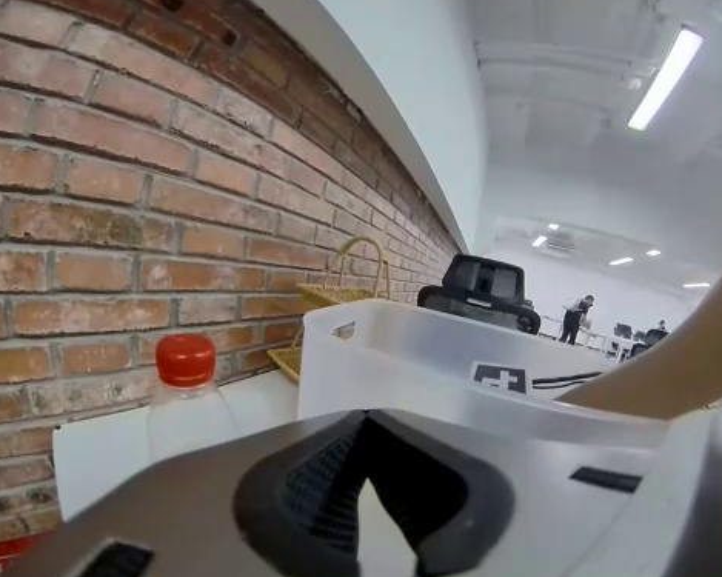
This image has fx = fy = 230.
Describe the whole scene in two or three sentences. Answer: A wide-angle view from just behind a dark gripper shows a white surface beside a brick wall, with a clear bottle, a translucent plastic bin and a yellow woven basket. An arm reaches in from the right by the bin. Behind it is a bright white room with black office chairs, tables and a person standing in the distance.
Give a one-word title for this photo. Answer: Workspace
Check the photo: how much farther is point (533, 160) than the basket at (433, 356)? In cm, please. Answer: 181.9 cm.
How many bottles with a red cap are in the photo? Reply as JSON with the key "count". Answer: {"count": 1}
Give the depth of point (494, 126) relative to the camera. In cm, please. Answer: 216.9 cm.
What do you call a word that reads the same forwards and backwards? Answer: A word that reads the same in both directions is called a palindrome.
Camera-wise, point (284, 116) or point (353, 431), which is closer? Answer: Point (353, 431).
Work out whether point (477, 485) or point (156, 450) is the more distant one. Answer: Point (156, 450).
